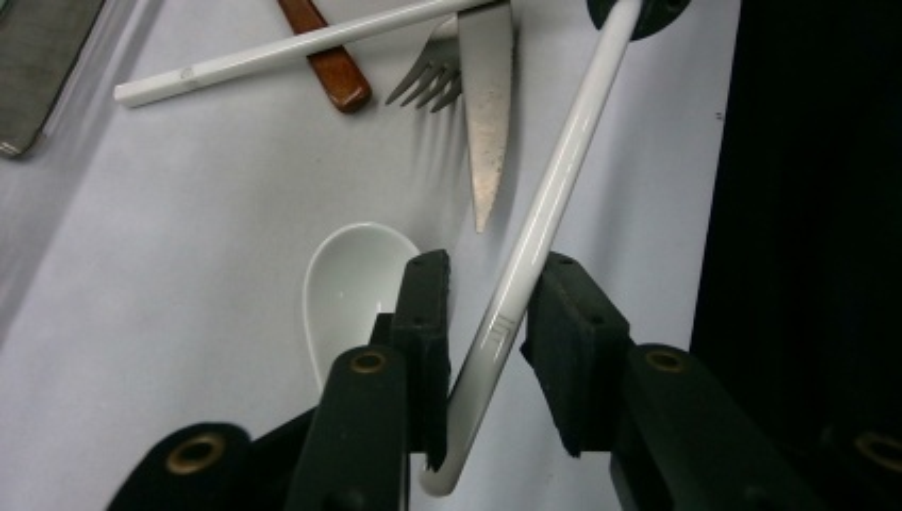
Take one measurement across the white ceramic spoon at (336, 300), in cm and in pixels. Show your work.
True span ≈ 4.5 cm
Edge pixels: (306, 339), (394, 230)
Apparent span = √((394 − 306)² + (339 − 230)²) = 140 px
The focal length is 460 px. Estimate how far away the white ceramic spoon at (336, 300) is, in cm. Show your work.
Distance from the camera = focal length × true span ÷ apparent span = 460 × 4.5 ÷ 140 = 14.8 cm
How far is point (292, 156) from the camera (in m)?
0.18
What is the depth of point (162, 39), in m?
0.20
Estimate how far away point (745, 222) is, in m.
0.16
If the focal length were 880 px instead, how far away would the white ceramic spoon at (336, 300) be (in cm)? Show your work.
Distance from the camera = focal length × true span ÷ apparent span = 880 × 4.5 ÷ 140 = 28.3 cm
